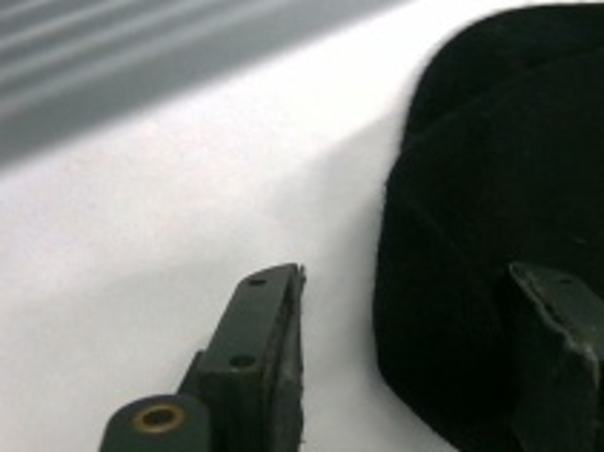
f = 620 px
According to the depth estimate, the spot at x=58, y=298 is 10.5 cm from the camera.
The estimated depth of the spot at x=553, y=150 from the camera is 11.3 cm.
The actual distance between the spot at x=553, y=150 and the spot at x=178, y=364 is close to 7.8 cm.
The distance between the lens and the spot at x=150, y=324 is 10.7 cm.
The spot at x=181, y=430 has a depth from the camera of 6.5 cm.
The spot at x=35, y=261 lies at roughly 10.5 cm from the camera.
